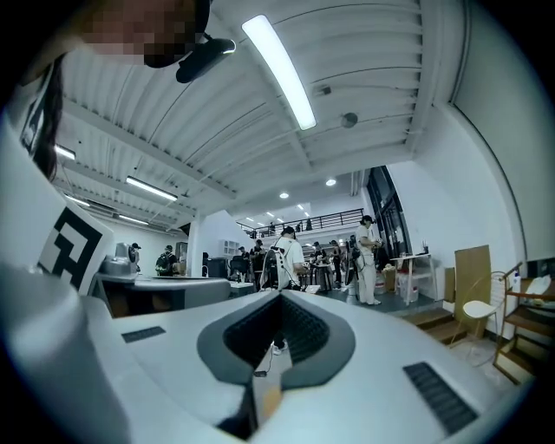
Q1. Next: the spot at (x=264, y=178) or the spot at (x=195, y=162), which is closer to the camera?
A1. The spot at (x=195, y=162)

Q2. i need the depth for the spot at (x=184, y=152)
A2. 1.73 m

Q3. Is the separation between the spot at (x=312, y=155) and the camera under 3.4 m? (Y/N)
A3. Y

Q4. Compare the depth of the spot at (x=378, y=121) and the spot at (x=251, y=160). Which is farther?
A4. The spot at (x=251, y=160)

